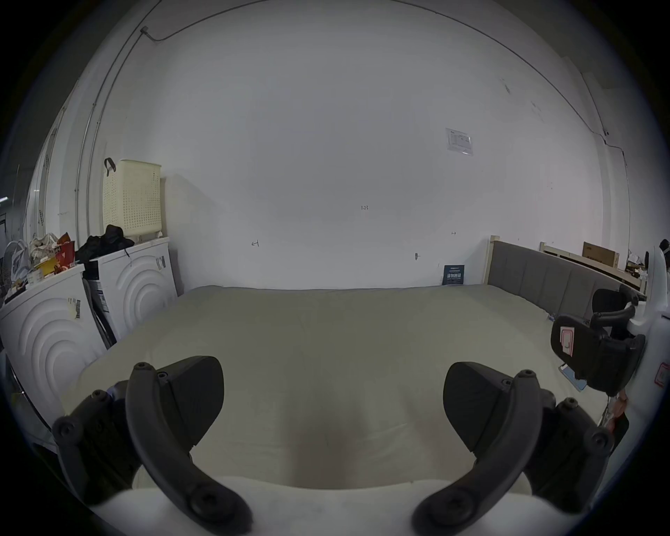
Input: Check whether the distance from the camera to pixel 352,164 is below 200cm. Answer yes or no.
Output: Yes.
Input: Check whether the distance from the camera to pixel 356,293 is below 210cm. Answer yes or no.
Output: Yes.
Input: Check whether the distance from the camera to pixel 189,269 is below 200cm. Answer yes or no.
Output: Yes.
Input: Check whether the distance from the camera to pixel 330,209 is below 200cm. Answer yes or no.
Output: Yes.
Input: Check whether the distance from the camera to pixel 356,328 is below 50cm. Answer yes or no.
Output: No.
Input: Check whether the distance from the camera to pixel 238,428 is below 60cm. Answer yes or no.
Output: Yes.
